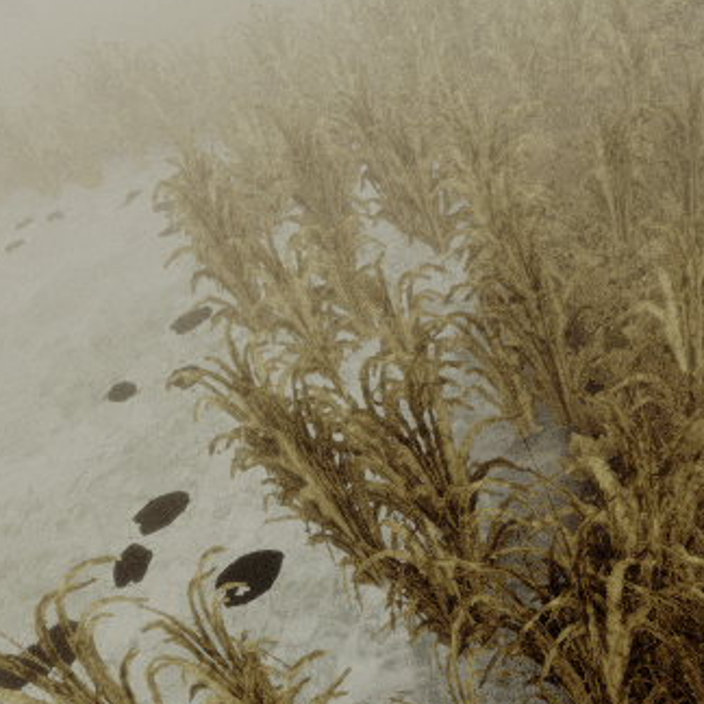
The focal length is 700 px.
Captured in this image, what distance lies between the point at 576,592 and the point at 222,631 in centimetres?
183

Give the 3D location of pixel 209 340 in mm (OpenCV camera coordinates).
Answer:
(-1716, -134, 8155)

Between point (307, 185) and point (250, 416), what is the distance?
11.9 feet

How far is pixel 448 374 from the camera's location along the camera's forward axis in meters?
6.33

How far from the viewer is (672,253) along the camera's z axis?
5.13 m

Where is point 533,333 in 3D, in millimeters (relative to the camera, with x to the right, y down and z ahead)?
(1245, -122, 4973)

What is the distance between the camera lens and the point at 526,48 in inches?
340

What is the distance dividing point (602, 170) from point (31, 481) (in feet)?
20.7

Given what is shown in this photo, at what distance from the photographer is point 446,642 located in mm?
3927

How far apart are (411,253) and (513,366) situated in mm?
3384

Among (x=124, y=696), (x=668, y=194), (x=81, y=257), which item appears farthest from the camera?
(x=81, y=257)

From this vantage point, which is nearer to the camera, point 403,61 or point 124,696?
point 124,696

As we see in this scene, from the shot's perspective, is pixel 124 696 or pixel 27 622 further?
pixel 27 622

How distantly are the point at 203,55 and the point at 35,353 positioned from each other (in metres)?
7.11

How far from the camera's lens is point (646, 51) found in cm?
684

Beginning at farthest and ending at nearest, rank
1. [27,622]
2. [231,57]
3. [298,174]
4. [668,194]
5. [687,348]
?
1. [231,57]
2. [298,174]
3. [668,194]
4. [27,622]
5. [687,348]

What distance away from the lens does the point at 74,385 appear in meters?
8.31

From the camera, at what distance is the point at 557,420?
17.5 ft

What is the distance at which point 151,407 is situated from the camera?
750cm

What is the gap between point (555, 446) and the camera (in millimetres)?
5272

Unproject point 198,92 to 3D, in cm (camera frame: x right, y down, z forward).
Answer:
(-312, -519, 1388)

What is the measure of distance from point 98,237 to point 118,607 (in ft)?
24.8

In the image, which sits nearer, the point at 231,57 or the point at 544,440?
the point at 544,440
